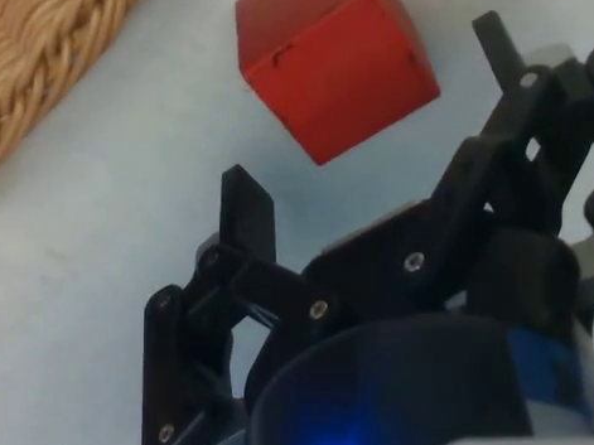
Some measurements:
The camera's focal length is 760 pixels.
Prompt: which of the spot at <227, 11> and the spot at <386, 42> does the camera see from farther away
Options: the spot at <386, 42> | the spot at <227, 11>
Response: the spot at <227, 11>

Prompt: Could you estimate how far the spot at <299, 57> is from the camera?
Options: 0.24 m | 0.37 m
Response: 0.24 m

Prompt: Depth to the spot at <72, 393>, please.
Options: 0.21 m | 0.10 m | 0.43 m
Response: 0.43 m

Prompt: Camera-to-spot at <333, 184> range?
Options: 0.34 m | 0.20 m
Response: 0.34 m

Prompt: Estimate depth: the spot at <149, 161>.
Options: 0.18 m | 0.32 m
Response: 0.32 m

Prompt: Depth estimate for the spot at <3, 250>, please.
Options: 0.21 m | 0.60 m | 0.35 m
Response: 0.35 m

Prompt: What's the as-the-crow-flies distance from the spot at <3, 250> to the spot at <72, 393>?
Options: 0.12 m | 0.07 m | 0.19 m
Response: 0.12 m

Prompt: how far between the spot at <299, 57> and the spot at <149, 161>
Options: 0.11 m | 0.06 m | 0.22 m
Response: 0.11 m

